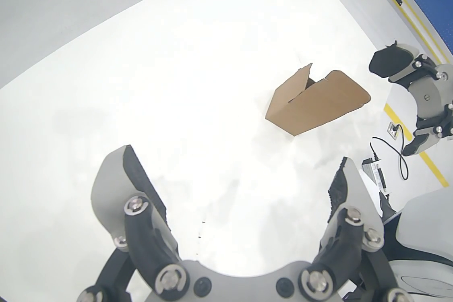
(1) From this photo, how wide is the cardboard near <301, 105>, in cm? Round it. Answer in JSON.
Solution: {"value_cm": 11}
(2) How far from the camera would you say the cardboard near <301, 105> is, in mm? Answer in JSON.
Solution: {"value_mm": 330}
